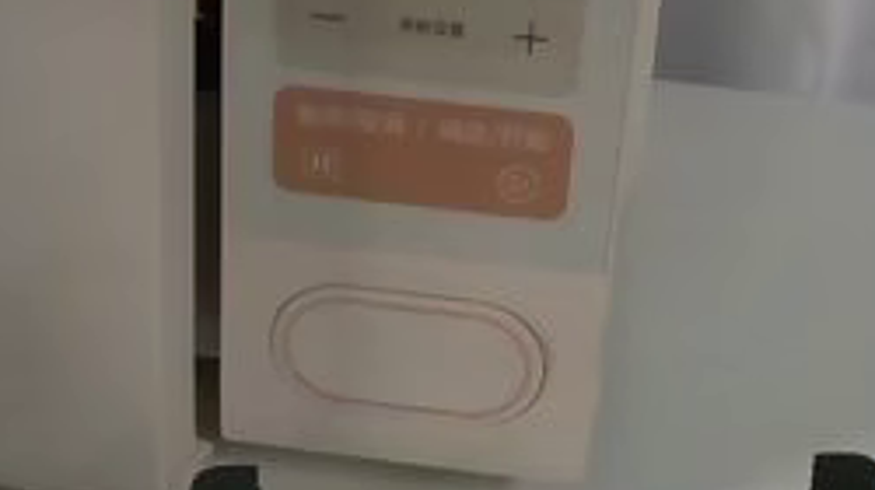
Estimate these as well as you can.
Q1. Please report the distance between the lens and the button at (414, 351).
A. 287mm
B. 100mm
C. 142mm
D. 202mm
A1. A.

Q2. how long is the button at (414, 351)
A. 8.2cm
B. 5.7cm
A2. B.

